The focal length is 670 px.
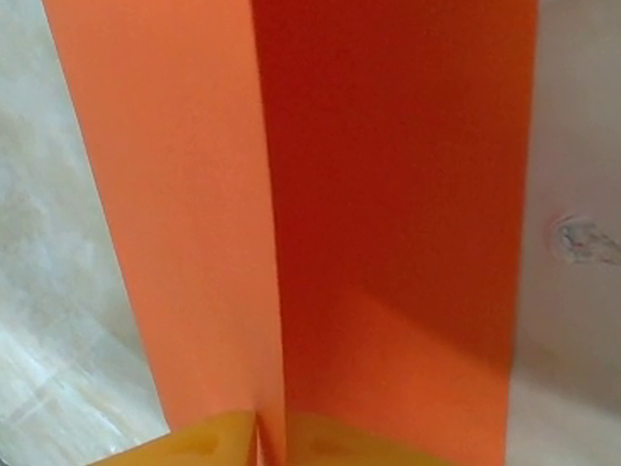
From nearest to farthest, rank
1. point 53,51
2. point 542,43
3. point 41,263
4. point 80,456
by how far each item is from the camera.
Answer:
point 542,43 < point 53,51 < point 41,263 < point 80,456

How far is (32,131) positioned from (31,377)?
14.3 cm

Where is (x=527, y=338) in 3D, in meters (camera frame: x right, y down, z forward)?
(0.030, 0.014, 0.095)

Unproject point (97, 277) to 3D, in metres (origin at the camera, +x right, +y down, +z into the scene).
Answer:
(-0.057, 0.012, 0.177)

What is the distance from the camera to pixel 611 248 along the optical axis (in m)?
0.080

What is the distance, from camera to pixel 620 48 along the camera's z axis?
2.66 inches

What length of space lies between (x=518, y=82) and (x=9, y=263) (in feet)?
0.625

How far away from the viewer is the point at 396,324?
0.097 m

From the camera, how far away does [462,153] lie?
0.082 metres

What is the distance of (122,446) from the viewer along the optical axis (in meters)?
0.234

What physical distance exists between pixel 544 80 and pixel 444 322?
3.7 centimetres

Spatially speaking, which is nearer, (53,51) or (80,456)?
(53,51)

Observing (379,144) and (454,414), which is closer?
(379,144)

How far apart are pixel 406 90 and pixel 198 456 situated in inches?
1.90

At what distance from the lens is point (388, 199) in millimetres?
87

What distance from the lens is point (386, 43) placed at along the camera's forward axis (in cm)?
7.5

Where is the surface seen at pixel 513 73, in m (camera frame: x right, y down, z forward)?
(0.023, -0.018, 0.076)

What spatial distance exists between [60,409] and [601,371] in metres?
0.226

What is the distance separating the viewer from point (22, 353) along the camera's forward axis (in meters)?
0.258

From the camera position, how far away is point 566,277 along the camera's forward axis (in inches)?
3.38

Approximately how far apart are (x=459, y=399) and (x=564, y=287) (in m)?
0.027

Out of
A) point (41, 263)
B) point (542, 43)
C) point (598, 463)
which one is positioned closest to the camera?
point (542, 43)
